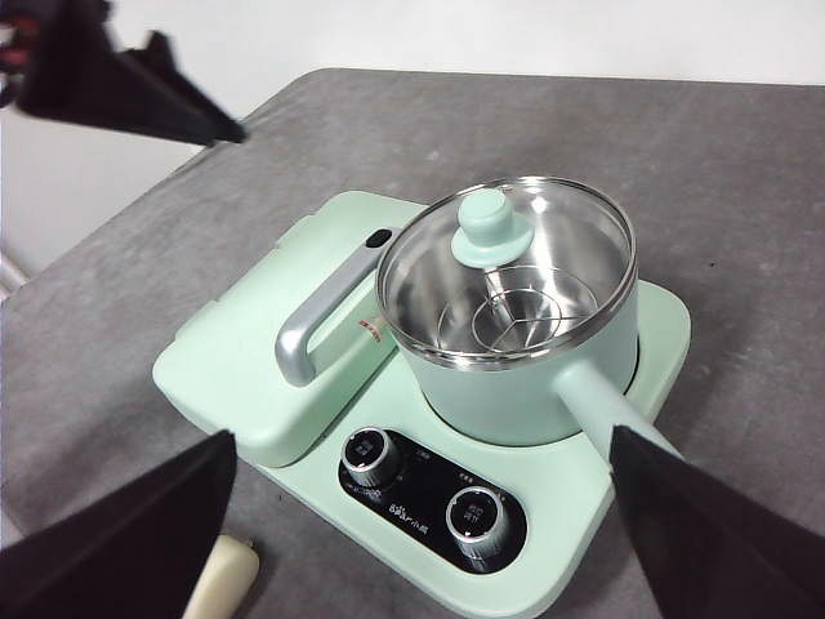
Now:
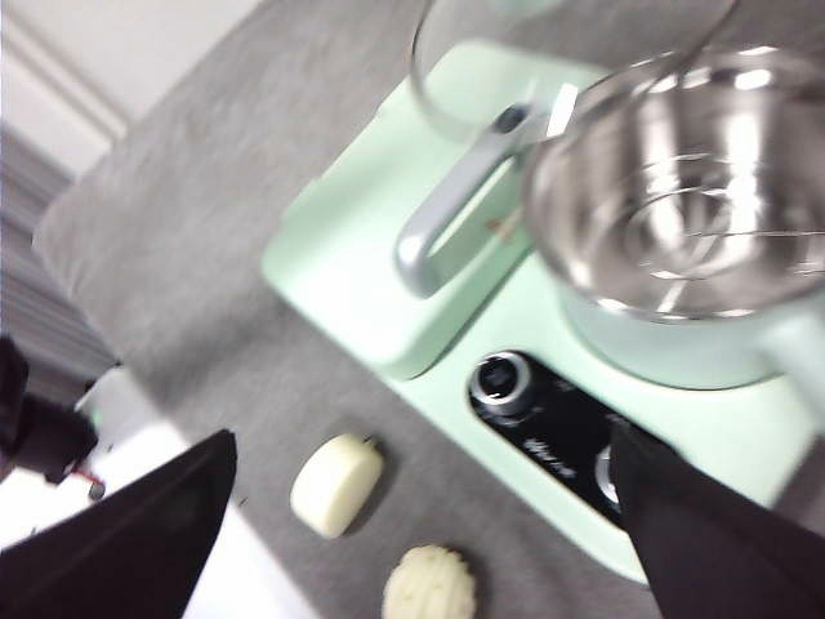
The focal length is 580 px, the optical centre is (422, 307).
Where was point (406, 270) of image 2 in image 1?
[286, 358]
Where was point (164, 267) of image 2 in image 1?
[54, 396]
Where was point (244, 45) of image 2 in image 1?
[160, 205]
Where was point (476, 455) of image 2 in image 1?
[345, 527]
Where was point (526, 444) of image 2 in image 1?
[390, 509]
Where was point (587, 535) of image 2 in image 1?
[441, 585]
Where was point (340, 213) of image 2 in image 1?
[232, 323]
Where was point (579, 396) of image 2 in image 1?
[437, 461]
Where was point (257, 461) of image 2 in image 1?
hidden
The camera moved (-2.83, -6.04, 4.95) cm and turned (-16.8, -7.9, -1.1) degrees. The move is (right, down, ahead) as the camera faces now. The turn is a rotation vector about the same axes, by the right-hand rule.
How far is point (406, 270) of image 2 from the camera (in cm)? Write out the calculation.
Same point in image 1: (286, 358)
Lens distortion: small
With the camera's turn undone = (286, 358) rotated by (16.8, 7.9, 1.1) degrees = (368, 185)
Parallax in y = 185 − 270 = -85 px
Pixels from centre = 185 − 307 = -122 px
Depth = (focal length × move down − pixels from centre × move ahead) / parallax = (580 × (-6.04) − (-122) × 4.95) / (-85) = (-3503.2 − (-603.9)) / (-85) = -2899.3 / (-85) = 34.1 cm
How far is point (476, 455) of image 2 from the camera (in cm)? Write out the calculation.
Same point in image 1: (345, 527)
Lens distortion: small
With the camera's turn undone = (345, 527) rotated by (16.8, 7.9, 1.1) degrees = (426, 345)
Parallax in y = 345 − 455 = -110 px
Pixels from centre = 345 − 307 = 38 px
Depth = (focal length × move down − pixels from centre × move ahead) / parallax = (580 × (-6.04) − 38 × 4.95) / (-110) = (-3503.2 − 188.1) / (-110) = -3691.3 / (-110) = 33.6 cm
